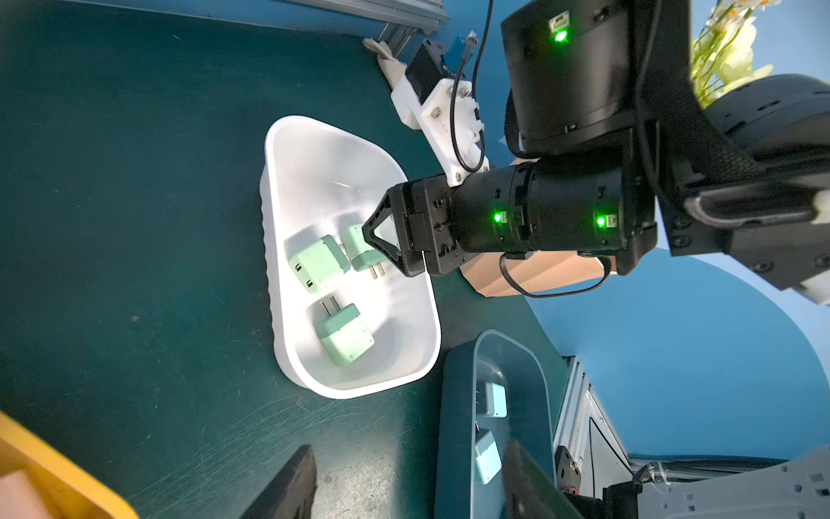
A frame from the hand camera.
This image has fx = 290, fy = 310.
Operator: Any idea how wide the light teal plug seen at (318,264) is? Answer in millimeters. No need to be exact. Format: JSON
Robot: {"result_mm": 48}
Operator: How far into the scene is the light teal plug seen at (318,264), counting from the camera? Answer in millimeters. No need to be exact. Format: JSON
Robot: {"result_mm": 279}
